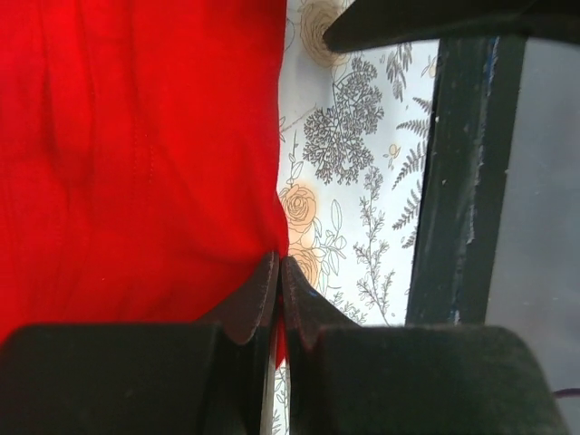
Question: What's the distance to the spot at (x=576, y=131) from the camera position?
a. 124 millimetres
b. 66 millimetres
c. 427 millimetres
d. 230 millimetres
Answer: c. 427 millimetres

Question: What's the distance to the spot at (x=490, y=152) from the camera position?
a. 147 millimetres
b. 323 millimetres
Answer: b. 323 millimetres

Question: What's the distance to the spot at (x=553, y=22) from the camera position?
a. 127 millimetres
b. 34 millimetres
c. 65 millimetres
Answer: a. 127 millimetres

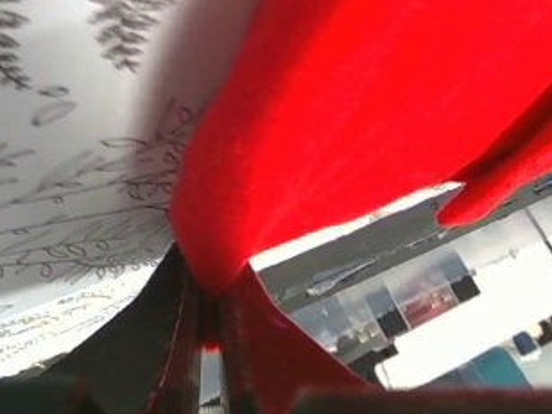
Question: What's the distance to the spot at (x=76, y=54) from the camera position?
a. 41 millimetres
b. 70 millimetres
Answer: b. 70 millimetres

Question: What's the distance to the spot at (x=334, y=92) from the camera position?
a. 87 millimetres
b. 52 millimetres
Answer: a. 87 millimetres

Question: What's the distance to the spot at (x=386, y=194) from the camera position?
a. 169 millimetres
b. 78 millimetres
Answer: a. 169 millimetres

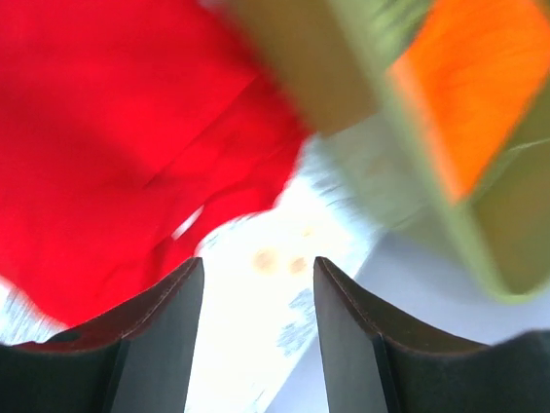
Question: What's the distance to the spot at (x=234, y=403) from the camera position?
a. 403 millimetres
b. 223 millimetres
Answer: a. 403 millimetres

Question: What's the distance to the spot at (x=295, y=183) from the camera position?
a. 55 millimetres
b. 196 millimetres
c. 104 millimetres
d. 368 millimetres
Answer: d. 368 millimetres

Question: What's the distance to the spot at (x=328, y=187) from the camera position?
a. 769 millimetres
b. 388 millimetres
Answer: b. 388 millimetres

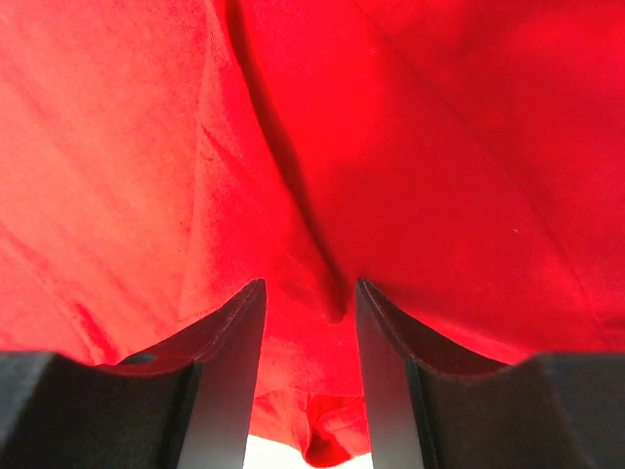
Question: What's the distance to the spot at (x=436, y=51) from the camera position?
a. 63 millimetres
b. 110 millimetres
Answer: b. 110 millimetres

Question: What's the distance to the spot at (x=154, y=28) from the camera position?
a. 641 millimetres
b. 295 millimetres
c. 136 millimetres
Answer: c. 136 millimetres

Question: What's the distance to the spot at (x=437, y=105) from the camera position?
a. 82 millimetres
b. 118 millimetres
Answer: b. 118 millimetres

